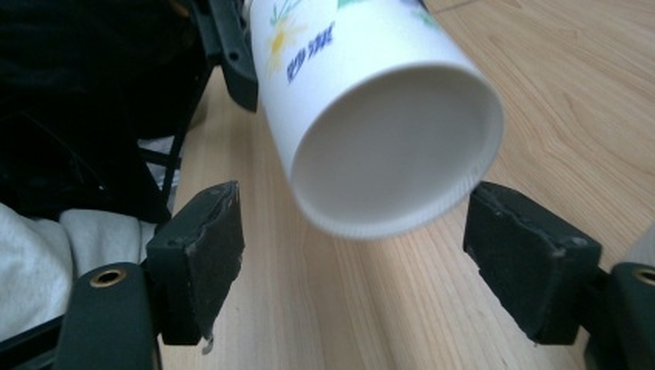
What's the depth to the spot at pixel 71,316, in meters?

Somewhere near 0.05 m.

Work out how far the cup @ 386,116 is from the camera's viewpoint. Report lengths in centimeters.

The depth is 8 cm.

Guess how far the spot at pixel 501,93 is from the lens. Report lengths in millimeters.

Approximately 293 mm.

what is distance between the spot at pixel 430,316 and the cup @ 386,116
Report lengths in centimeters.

About 15 cm.

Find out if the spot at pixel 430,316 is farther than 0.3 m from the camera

Nope.

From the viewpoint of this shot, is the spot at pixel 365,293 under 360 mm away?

Yep.

